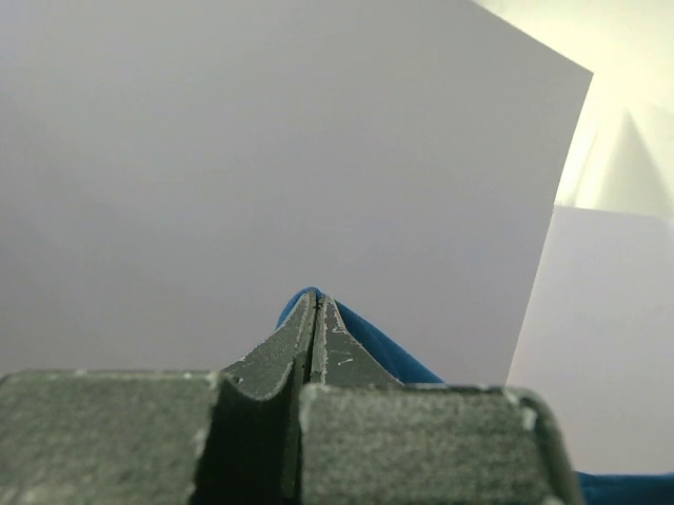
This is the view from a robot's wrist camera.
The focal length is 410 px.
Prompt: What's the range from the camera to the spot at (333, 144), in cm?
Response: 77.3 centimetres

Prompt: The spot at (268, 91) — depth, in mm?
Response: 710 millimetres

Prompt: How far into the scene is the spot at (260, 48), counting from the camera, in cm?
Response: 69.3 centimetres

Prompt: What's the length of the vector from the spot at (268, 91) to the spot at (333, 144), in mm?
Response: 150 millimetres

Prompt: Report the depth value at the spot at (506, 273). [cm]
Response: 100.7 centimetres

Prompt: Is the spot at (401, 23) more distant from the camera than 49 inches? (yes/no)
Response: No

